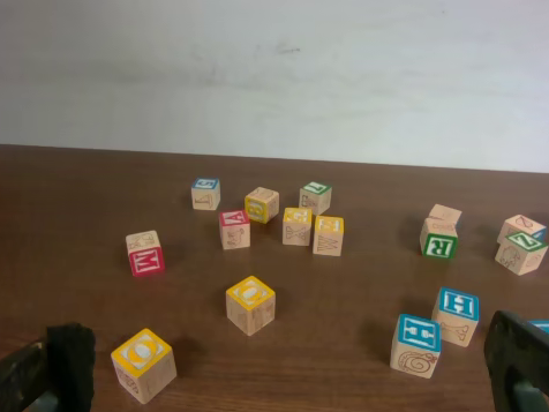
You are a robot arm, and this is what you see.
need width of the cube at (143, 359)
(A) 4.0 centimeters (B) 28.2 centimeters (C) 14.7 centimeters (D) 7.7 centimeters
A
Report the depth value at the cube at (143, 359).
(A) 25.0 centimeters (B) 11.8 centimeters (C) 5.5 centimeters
A
